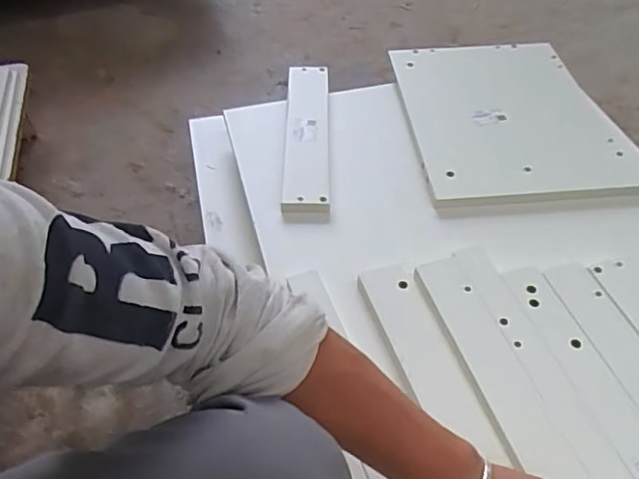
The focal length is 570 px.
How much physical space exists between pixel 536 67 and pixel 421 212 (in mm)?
405

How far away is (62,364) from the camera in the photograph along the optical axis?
32.8 cm

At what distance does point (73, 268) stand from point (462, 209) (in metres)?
0.609

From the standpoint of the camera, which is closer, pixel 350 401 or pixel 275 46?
pixel 350 401

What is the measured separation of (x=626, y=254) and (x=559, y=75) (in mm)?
414

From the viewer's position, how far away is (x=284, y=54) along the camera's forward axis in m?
1.371

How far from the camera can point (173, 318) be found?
0.366 metres

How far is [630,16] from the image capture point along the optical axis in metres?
1.532

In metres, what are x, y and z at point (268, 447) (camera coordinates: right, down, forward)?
(-0.031, 0.127, 0.346)

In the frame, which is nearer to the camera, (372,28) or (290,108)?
(290,108)

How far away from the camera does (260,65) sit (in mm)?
1357

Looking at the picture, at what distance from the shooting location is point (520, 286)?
705 millimetres

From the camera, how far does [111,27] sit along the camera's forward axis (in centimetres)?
139.9

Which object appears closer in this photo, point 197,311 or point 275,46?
point 197,311

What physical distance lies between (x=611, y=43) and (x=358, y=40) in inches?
25.92

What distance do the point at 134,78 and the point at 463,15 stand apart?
869 mm

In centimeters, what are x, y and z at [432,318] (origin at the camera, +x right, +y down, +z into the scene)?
(13.8, 9.6, 68.9)

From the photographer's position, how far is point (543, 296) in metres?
0.696

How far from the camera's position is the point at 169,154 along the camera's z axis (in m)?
1.153

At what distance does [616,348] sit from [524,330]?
0.101 m

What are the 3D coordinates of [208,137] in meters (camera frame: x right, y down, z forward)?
(-0.191, -0.176, 0.980)

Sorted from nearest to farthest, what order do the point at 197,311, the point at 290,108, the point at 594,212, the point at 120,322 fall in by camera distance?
the point at 120,322
the point at 197,311
the point at 594,212
the point at 290,108

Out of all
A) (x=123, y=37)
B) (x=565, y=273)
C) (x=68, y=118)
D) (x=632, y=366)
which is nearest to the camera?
(x=632, y=366)
